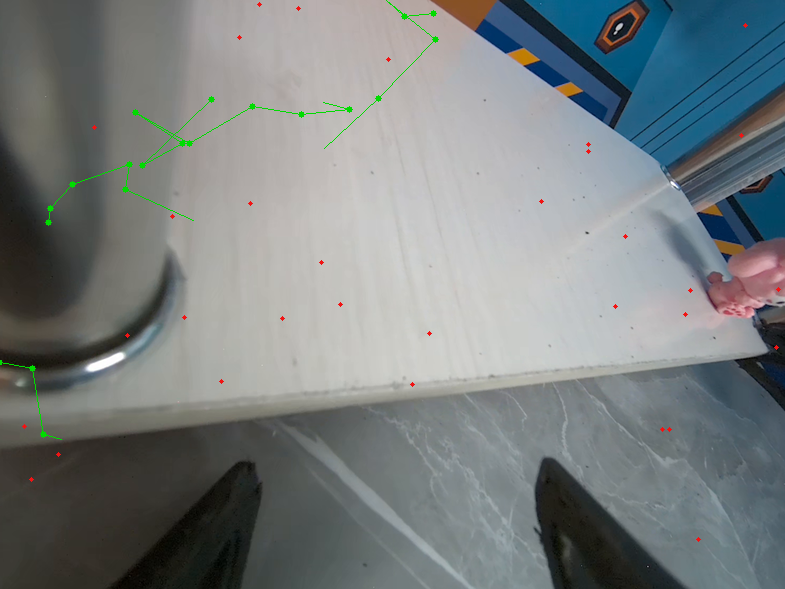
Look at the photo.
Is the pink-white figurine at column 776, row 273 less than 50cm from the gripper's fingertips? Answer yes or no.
yes
